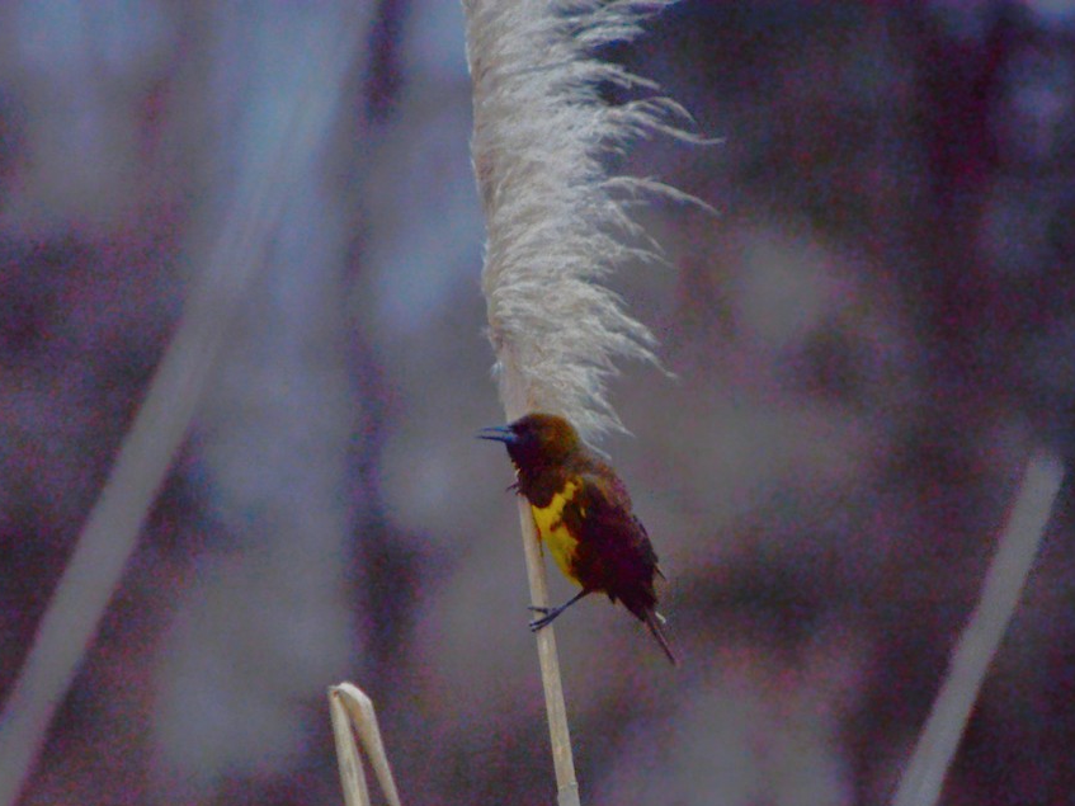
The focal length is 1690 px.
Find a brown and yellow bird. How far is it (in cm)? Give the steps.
Pixel: (584, 517)
Edges: (523, 416), (673, 663)
Size in the image = √((673 − 523)² + (663 − 416)²) = 289 px
Real size ≈ 21.3 cm
Distance from the camera = focal length × real size / size in the image = 1690 × 21.3 / 289 = 124.6 cm
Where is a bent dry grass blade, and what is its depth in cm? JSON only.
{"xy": [380, 766], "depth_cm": 101.5}
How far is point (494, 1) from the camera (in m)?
1.09
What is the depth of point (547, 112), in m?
1.11
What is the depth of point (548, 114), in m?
1.11
